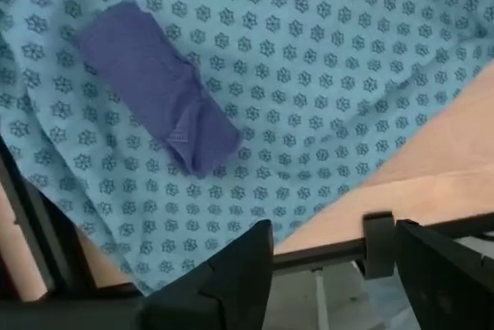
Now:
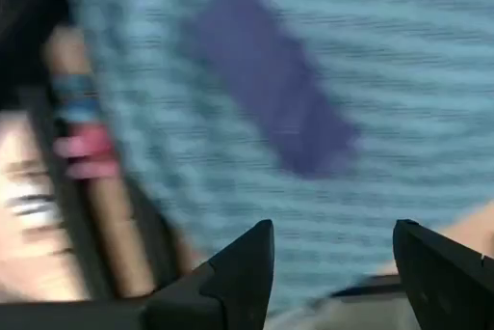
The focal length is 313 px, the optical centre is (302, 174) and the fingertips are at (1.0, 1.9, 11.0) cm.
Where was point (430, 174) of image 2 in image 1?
[305, 169]
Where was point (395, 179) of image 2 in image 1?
[276, 175]
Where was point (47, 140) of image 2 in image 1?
out of view
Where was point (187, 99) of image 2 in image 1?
[76, 106]
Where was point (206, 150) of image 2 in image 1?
[101, 154]
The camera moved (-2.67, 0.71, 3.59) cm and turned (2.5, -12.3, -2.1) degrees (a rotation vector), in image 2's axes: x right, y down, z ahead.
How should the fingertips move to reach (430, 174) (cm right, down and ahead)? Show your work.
In image 1: (305, 169)
Lens distortion: small
Without the rotation = (305, 169) rotated by (-2.5, 12.3, 2.1) degrees = (373, 184)
Parallax in x = 373 - 430 = -57 px
Pixels from centre = 373 - 302 = 71 px
Depth = (focal length * move right - pixels from centre * move ahead) / parallax = (313 * (-2.67) - 71 * 3.59) / (-57) = (-835.71 - 254.89) / (-57) = -1090.6 / (-57) = 19.1 cm
Right of the camera = (x - centre x) * depth / focal length = (430 - 302) * 19.1 / 313 = 7.8 cm
Down from the camera = (y - centre y) * depth / focal length = (174 - 174) * 19.1 / 313 = 0.0 cm
Offset = (right, down, depth) - fingertips = (7.8, 0.0, 19.1) - (1.0, 1.9, 11.0) = (6.8, -1.9, 8.1) cm
Between the fingers? no
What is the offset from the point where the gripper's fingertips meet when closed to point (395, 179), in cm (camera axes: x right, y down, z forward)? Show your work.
In image 1: (276, 175)
Lens distortion: small
Without the rotation = (276, 175) rotated by (-2.5, 12.3, 2.1) degrees = (343, 189)
Parallax in x = 343 - 395 = -52 px
Pixels from centre = 343 - 302 = 41 px
Depth = (focal length * move right - pixels from centre * move ahead) / parallax = (313 * (-2.67) - 41 * 3.59) / (-52) = (-835.71 - 147.19) / (-52) = -982.9 / (-52) = 18.9 cm
Right of the camera = (x - centre x) * depth / focal length = (395 - 302) * 18.9 / 313 = 5.6 cm
Down from the camera = (y - centre y) * depth / focal length = (179 - 174) * 18.9 / 313 = 0.3 cm
Offset = (right, down, depth) - fingertips = (5.6, 0.3, 18.9) - (1.0, 1.9, 11.0) = (4.6, -1.6, 7.9) cm
Between the fingers? no
